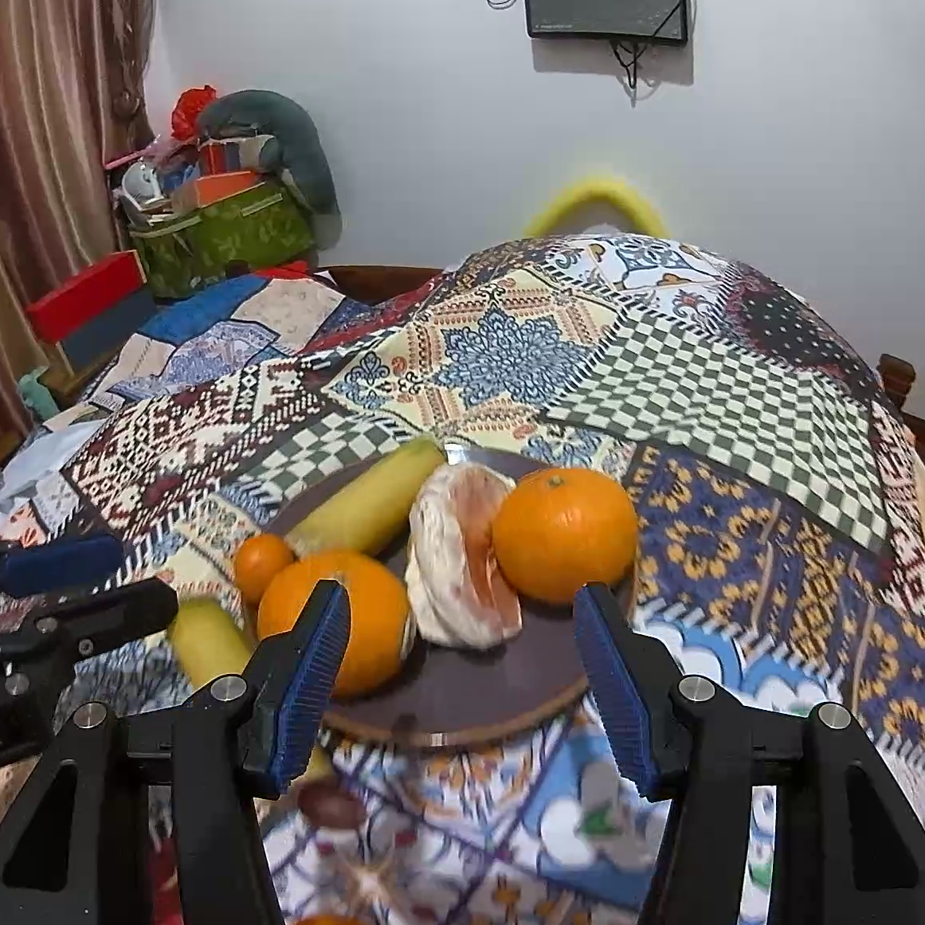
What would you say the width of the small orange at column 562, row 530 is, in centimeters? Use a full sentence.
The width across the small orange at column 562, row 530 works out to 6.4 centimeters.

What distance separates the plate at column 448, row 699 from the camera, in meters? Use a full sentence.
From the viewpoint of this photo, the plate at column 448, row 699 is 0.185 meters away.

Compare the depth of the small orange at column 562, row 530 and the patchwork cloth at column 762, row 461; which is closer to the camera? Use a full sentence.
Measured from the camera, the closer of the small orange at column 562, row 530 and the patchwork cloth at column 762, row 461 is the small orange.

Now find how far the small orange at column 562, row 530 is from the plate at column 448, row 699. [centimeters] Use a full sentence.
The segment joining the plate at column 448, row 699 and the small orange at column 562, row 530 has a length of 8.4 centimeters.

